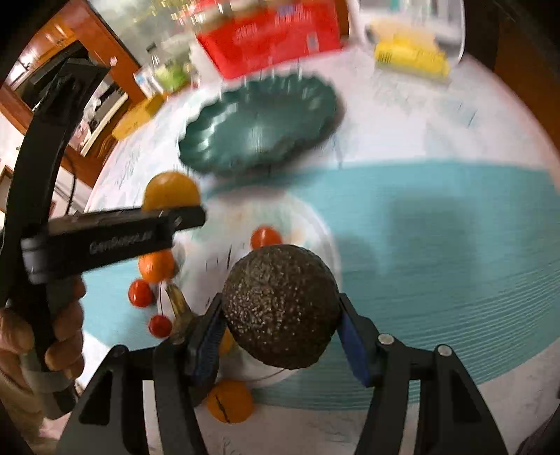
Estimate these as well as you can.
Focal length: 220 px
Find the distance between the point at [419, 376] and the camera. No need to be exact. 58 mm.
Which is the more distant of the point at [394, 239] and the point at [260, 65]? The point at [260, 65].
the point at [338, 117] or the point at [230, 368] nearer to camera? The point at [230, 368].
